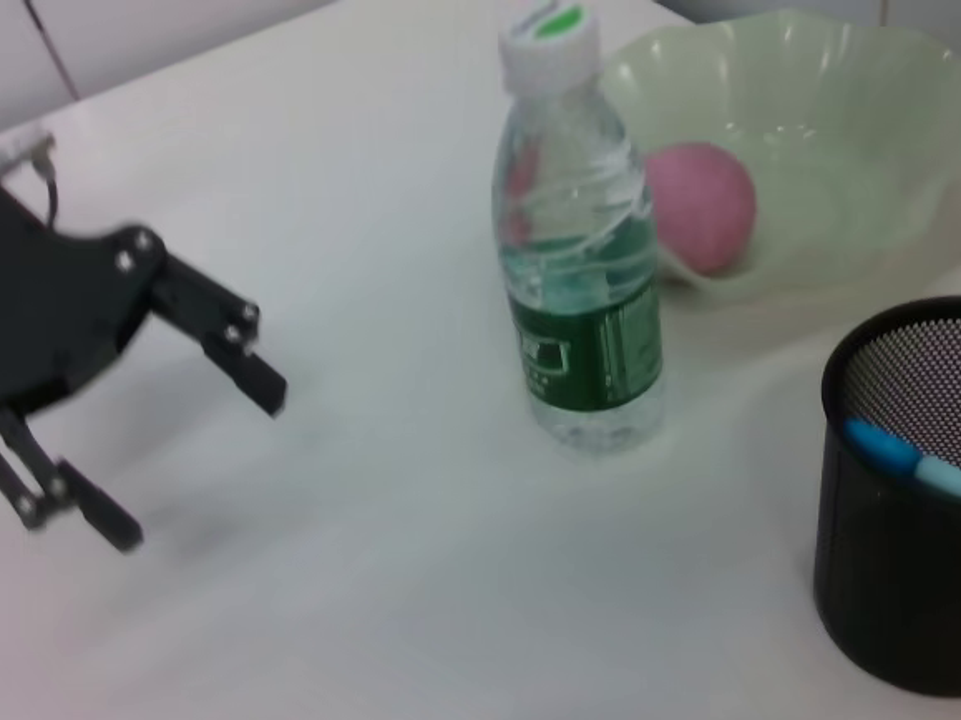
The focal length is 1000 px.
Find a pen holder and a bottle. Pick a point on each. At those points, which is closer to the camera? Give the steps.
Pen holder: pixel (920, 568), depth ≈ 28.7 cm
Bottle: pixel (573, 206), depth ≈ 34.5 cm
Compare the depths: 28.7 < 34.5
Closer: pen holder
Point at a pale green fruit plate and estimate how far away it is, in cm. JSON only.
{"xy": [853, 123], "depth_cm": 54.0}
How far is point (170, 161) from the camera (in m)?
0.661
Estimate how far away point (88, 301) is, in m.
0.330
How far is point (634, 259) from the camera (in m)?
0.362
